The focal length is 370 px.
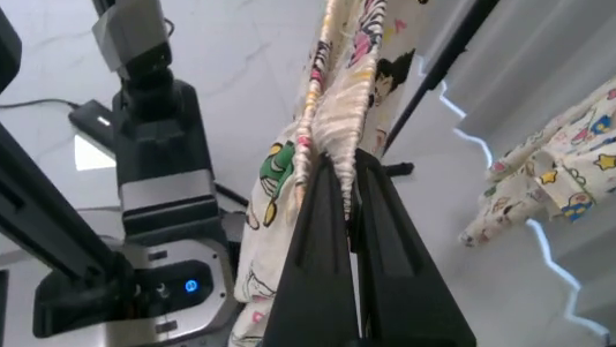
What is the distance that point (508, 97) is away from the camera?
4.669ft

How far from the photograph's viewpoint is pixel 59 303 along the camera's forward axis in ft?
1.477

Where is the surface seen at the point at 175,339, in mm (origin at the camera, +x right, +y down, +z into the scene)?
(-180, 226, 507)

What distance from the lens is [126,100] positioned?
2.032 ft

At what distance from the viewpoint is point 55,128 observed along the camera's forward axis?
3.747ft

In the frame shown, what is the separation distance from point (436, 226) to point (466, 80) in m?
0.703

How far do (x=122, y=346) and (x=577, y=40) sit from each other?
57.65 inches

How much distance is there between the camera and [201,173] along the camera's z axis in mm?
617

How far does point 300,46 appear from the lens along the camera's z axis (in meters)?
1.660

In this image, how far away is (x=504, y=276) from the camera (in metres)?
1.261

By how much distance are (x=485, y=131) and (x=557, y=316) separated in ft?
2.411

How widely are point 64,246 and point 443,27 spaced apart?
1689 millimetres

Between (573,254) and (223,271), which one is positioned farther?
(573,254)

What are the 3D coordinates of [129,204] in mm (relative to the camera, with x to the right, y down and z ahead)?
(-273, 48, 572)

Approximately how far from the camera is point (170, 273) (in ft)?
1.817

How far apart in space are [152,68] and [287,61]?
1083mm

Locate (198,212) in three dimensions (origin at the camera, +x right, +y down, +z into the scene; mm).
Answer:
(-173, 62, 594)

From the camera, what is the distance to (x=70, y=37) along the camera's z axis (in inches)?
52.93

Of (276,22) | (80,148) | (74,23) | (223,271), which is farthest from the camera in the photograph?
(276,22)

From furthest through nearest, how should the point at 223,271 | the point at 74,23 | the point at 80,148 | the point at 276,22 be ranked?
the point at 276,22
the point at 74,23
the point at 80,148
the point at 223,271

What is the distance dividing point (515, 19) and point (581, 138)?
96.7 cm

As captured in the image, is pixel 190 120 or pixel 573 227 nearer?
pixel 190 120
